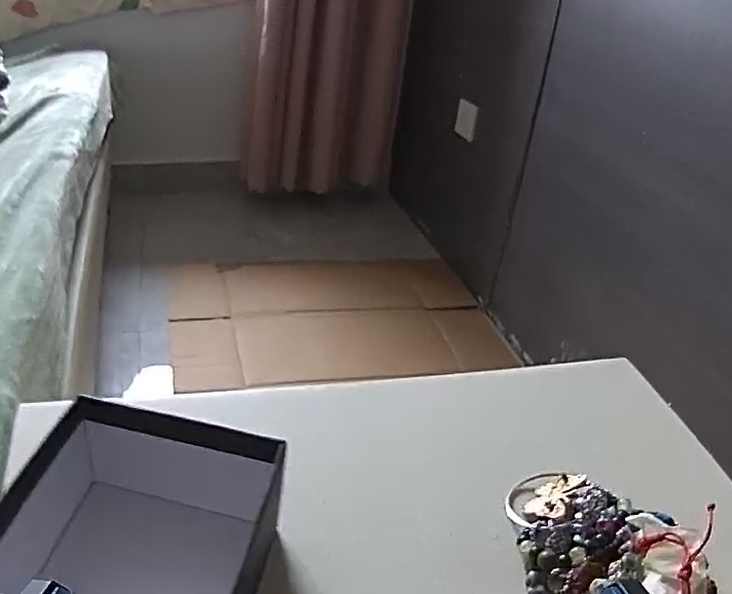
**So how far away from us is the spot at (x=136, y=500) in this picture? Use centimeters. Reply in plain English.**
The depth of the spot at (x=136, y=500) is 29.1 centimeters.

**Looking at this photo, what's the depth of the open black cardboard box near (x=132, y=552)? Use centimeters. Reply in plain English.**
From the lens, the open black cardboard box near (x=132, y=552) is about 26.4 centimeters away.

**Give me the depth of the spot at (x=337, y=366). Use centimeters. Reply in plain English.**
The spot at (x=337, y=366) is at a depth of 116.5 centimeters.

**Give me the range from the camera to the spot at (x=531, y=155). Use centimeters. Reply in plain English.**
The z-distance from the camera to the spot at (x=531, y=155) is 120.8 centimeters.

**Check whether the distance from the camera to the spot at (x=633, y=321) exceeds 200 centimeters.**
no

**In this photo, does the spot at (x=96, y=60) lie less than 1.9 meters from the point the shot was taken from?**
yes

